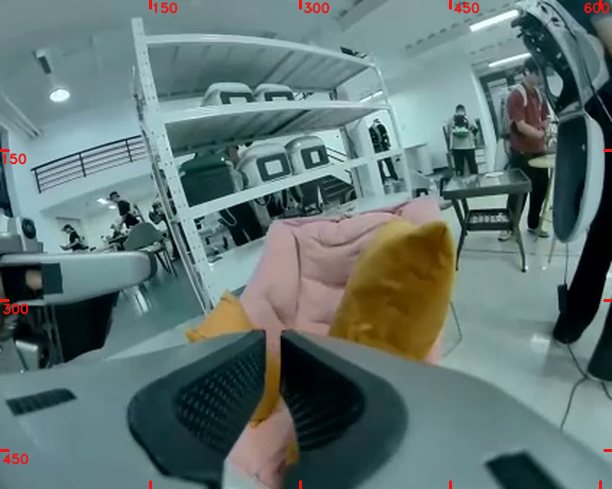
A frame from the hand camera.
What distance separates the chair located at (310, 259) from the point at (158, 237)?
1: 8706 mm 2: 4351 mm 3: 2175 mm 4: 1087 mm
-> 3: 2175 mm
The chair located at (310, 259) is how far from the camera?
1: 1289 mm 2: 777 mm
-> 2: 777 mm
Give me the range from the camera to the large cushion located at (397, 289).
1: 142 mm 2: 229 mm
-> 2: 229 mm
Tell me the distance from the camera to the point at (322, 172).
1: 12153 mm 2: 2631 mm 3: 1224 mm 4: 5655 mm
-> 3: 1224 mm
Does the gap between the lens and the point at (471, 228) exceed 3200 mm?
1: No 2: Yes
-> 1: No
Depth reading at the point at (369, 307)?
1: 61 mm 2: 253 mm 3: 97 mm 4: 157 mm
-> 2: 253 mm
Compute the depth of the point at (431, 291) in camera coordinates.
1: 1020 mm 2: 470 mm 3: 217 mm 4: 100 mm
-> 3: 217 mm
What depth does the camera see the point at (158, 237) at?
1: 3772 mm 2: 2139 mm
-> 2: 2139 mm
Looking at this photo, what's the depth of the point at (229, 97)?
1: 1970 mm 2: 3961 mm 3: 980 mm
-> 3: 980 mm
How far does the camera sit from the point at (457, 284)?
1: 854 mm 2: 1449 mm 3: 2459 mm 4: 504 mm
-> 2: 1449 mm
